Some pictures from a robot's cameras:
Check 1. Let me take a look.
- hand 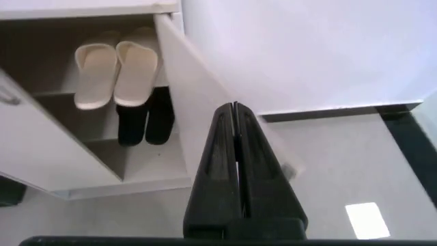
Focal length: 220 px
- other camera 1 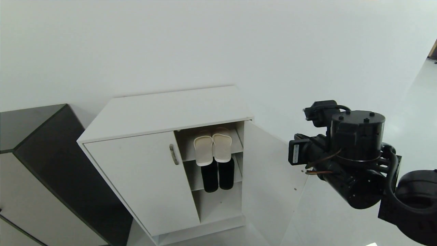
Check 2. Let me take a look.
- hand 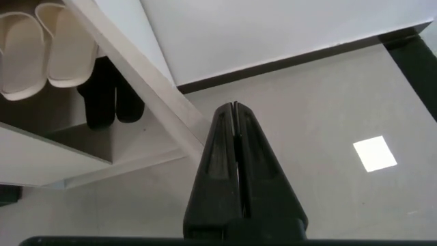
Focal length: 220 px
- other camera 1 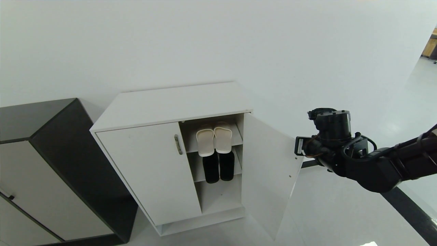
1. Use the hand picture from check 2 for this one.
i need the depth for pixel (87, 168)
about 79.5 cm
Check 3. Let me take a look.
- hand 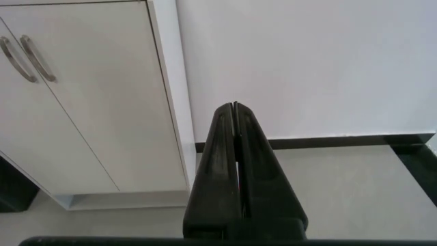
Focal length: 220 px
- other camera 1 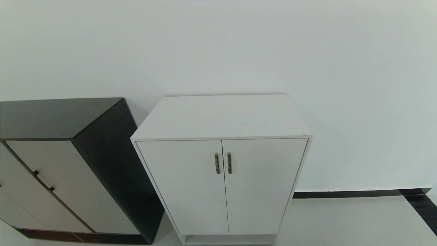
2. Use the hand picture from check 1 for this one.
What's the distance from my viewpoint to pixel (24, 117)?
about 45.9 cm
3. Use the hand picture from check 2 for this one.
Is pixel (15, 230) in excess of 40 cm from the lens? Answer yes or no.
yes
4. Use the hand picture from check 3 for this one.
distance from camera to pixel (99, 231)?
about 85.5 cm
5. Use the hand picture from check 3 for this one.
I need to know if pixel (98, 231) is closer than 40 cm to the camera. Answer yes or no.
no
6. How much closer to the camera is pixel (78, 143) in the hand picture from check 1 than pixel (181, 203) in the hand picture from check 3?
34.2 cm
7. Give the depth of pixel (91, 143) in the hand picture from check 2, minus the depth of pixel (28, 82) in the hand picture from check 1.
34.8 cm
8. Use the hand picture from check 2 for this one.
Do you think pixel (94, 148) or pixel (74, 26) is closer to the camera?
pixel (74, 26)
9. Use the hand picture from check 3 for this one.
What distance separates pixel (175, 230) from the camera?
about 86.3 cm
